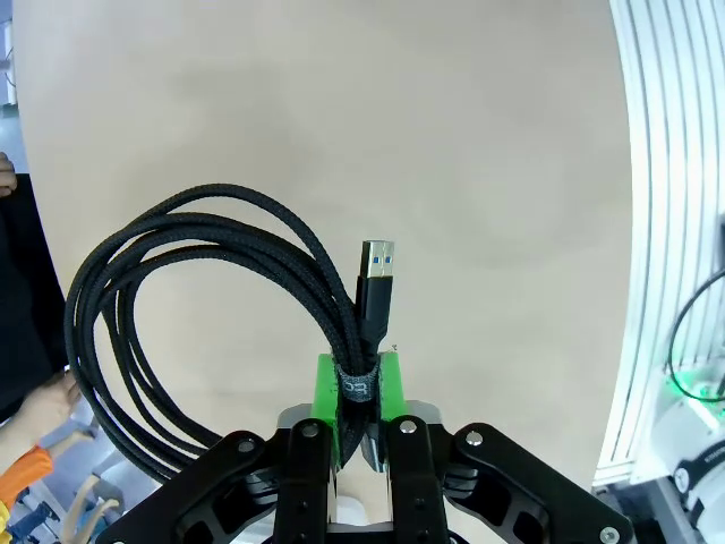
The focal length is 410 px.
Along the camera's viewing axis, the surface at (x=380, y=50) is 28 centimetres out.
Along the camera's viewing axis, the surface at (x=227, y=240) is 13 centimetres out.
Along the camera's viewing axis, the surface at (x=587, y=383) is 35 centimetres out.
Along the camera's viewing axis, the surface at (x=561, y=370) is 35 centimetres out.
